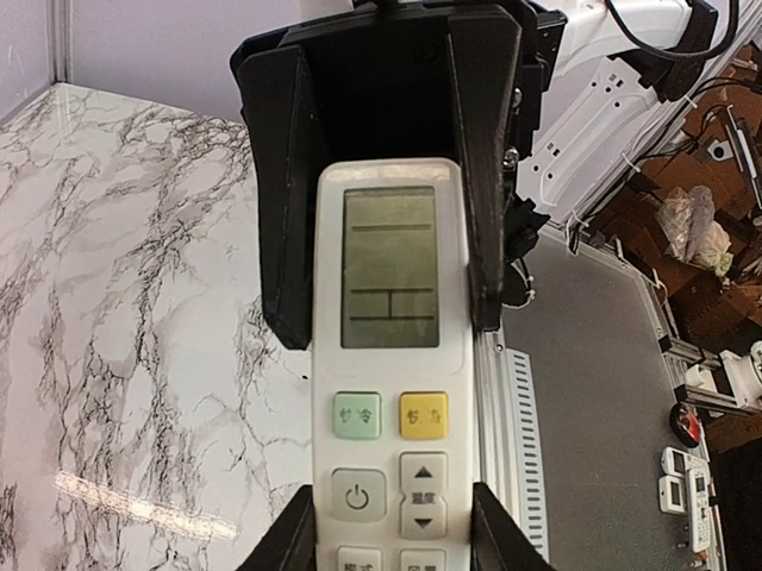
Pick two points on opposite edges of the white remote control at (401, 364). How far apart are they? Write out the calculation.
Actual size: about 3.4 cm
Edge pixels: (313, 364), (473, 364)
Apparent size = 473 - 313 = 160 px
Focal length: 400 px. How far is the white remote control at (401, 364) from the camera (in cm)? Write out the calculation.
Depth = focal length * actual size / apparent size = 400 * 3.4 / 160 = 8.5 cm
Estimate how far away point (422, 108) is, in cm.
12.0
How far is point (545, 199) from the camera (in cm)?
40.7
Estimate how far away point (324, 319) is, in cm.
8.7
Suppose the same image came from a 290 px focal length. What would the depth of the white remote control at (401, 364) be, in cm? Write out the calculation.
Depth = focal length * actual size / apparent size = 290 * 3.4 / 160 = 6.2 cm
